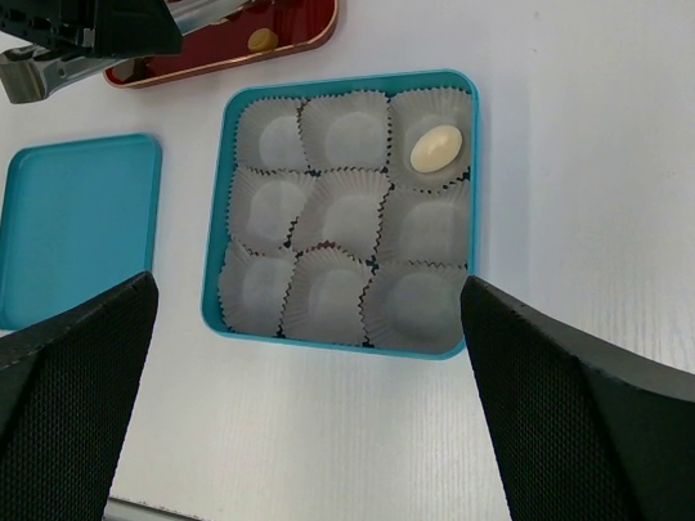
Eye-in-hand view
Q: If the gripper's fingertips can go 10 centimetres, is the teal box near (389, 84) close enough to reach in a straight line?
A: no
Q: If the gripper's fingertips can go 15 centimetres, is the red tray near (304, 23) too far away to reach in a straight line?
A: yes
